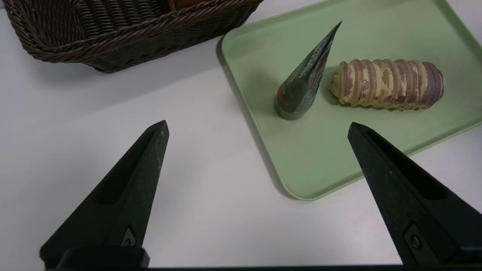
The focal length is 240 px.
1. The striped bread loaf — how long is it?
151 mm
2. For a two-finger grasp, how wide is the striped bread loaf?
67 mm
